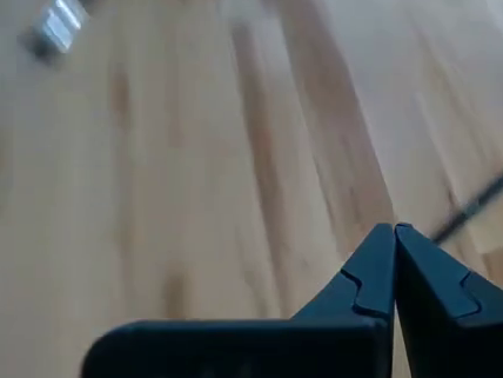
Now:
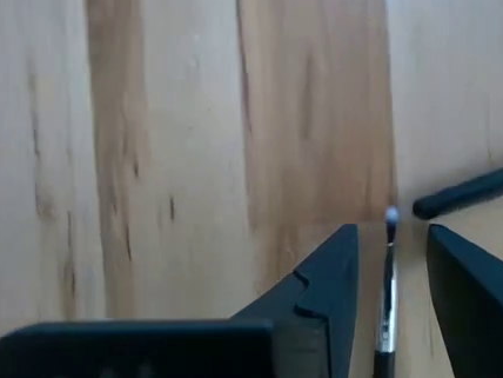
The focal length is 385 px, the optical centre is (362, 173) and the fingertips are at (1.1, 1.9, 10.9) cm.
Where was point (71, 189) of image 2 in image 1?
[258, 262]
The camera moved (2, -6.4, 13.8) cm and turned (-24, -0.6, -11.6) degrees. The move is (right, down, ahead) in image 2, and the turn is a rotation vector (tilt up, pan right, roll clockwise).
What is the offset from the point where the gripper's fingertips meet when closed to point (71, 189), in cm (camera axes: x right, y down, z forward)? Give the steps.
In image 1: (258, 262)
Lens distortion: small
With the camera's turn undone = (258, 262) rotated by (24, 0.6, 11.6) degrees = (263, 77)
Shift in x = 263 - 71 = 192 px
Pixels from centre = 263 - 362 = -99 px
Depth = (focal length * move right - pixels from centre * move ahead) / shift = (385 * 2 - (-99) * 13.8) / 192 = (770 - (-1366.2)) / 192 = 2136.2 / 192 = 11.1 cm
Right of the camera = (x - centre x) * depth / focal length = (71 - 362) * 11.1 / 385 = -8.4 cm
Down from the camera = (y - centre y) * depth / focal length = (189 - 173) * 11.1 / 385 = 0.5 cm
Offset = (right, down, depth) - fingertips = (-8.4, 0.5, 11.1) - (1.1, 1.9, 10.9) = (-9.5, -1.4, 0.2) cm
Between the fingers? no
